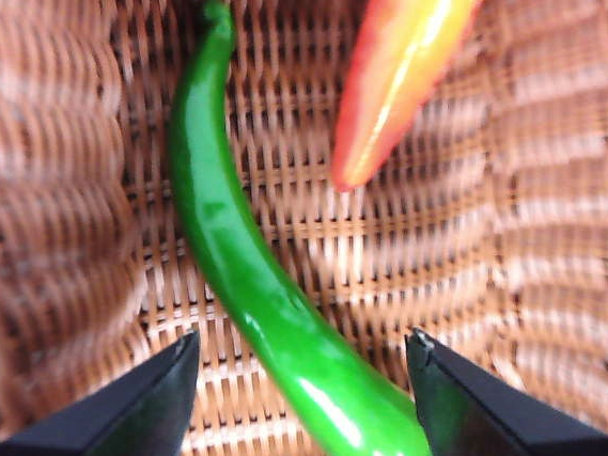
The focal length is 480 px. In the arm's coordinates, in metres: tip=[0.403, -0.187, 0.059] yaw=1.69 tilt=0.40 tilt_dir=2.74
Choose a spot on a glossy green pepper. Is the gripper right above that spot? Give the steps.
Glossy green pepper: pixel (265, 301)
Spot straight below the gripper: (296, 337)
Gap right in the picture ≈ -0.009 m
Gap up in the picture ≈ 0.011 m
Picture right, in the arm's axes = (cos(yaw), sin(yaw)) = (cos(1.69), sin(1.69)) = (-0.119, 0.993)
Picture up, in the arm's axes = (-sin(yaw), cos(yaw)) = (-0.993, -0.119)
Move = gap right × picture right + gap up × picture up = -0.009 × (-0.119, 0.993) + 0.011 × (-0.993, -0.119) = (-0.010, -0.010) m
Goal = tip + move = (0.403, -0.187) + (-0.010, -0.010) = (0.393, -0.197) m
Length of the move = √((-0.010)² + (-0.010)²) = 0.014 m
Lined up (within 0.02 m)? 0.014 < 0.02, so yes
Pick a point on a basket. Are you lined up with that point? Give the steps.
Basket: pixel (51, 205)
Spot straight below the gripper: (296, 337)
Gap right in the picture ≈ -0.066 m
Gap up in the picture ≈ 0.039 m
Picture right, in the arm's axes = (cos(yaw), sin(yaw)) = (cos(1.69), sin(1.69)) = (-0.119, 0.993)
Picture up, in the arm's axes = (-sin(yaw), cos(yaw)) = (-0.993, -0.119)
Move = gap right × picture right + gap up × picture up = -0.066 × (-0.119, 0.993) + 0.039 × (-0.993, -0.119) = (-0.031, -0.070) m
Goal = tip + move = (0.403, -0.187) + (-0.031, -0.070) = (0.372, -0.257) m
Length of the move = √((-0.031)² + (-0.070)²) = 0.077 m
Lined up (within 0.02 m)? 0.077 ≥ 0.02, so no
